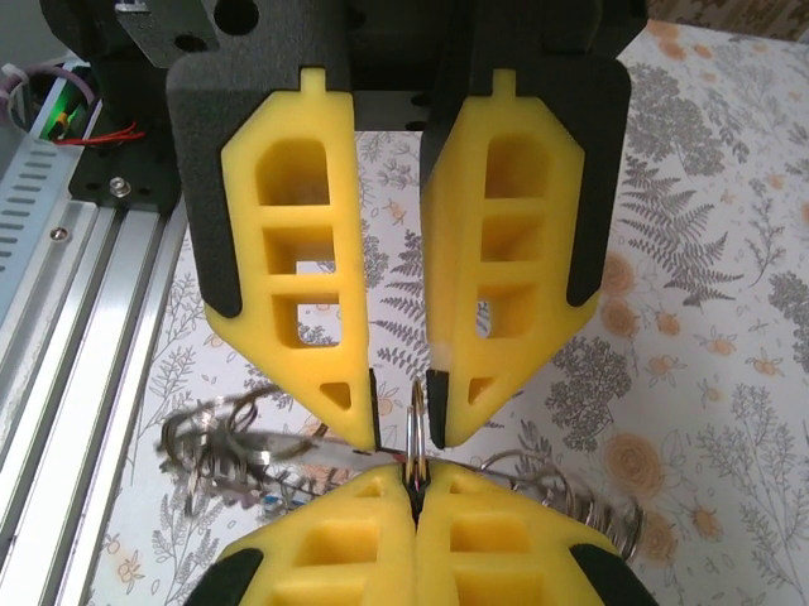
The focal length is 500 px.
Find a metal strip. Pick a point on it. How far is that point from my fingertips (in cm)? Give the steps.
Where the fingertips would meet: pixel (414, 490), depth ≈ 9.3 cm
Metal strip: pixel (38, 556), depth ≈ 25.0 cm
Forward = object depth - fingertip depth = 25.0 - 9.3 = 15.7 cm
Right of the fingertips ≈ -19.0 cm
Down from the fingertips ≈ 9.4 cm
Straight-line distance = √(forward² + right² + down²) = √(15.7² + (-19.0)² + 9.4²) = 26.4 cm
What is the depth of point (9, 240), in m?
0.33
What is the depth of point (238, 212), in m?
0.07
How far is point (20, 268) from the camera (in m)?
0.32
